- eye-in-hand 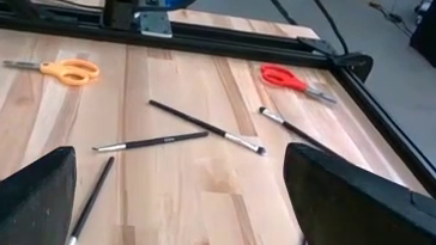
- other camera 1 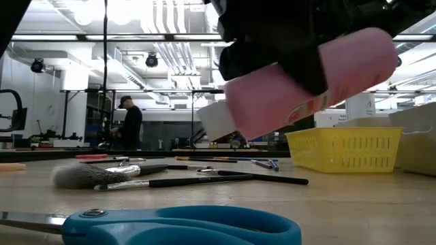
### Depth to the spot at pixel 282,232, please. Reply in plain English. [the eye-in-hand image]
Seen from the camera, the spot at pixel 282,232 lies at a depth of 38.3 centimeters.

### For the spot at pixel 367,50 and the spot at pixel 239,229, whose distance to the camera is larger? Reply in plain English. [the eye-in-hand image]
Of the spot at pixel 367,50 and the spot at pixel 239,229, the more distant from the viewpoint is the spot at pixel 367,50.

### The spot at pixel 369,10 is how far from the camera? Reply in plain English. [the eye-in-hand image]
The spot at pixel 369,10 has a depth from the camera of 450.6 centimeters.

